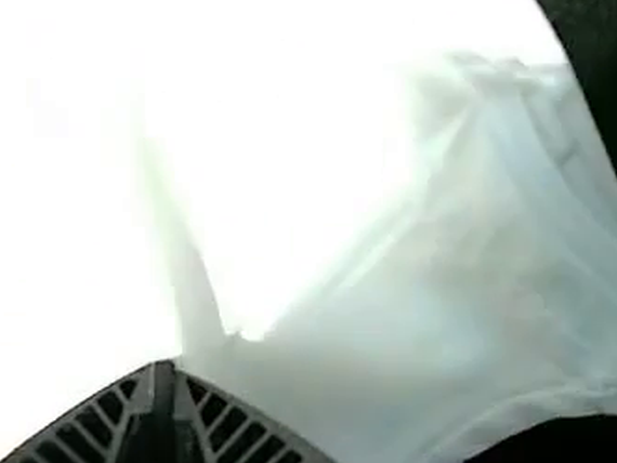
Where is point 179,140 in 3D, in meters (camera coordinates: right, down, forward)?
(-0.022, -0.016, 0.145)

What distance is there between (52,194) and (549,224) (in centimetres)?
8.5

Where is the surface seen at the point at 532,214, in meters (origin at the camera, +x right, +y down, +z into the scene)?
(0.037, -0.003, 0.145)

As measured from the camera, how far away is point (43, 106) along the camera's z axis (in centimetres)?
14.3

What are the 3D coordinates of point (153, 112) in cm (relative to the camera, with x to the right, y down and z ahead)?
(-2.7, -2.0, 14.4)

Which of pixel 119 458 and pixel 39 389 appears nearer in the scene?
pixel 119 458

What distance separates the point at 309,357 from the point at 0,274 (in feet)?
0.190

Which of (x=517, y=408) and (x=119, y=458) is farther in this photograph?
(x=517, y=408)

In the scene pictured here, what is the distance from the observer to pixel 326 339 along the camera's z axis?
0.488 feet

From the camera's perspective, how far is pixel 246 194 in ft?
0.483

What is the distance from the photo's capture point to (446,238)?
146mm

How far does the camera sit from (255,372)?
0.494ft

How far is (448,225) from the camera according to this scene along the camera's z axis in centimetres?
14.6

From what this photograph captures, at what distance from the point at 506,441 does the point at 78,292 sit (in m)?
0.086

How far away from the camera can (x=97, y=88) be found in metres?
0.143

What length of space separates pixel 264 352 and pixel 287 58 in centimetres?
5.1

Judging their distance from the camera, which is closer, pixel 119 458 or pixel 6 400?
pixel 119 458

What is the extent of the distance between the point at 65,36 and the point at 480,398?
95 mm

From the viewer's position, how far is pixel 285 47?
14.3 cm

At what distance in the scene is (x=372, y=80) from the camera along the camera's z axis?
0.472 ft

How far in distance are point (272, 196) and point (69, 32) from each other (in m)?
0.044
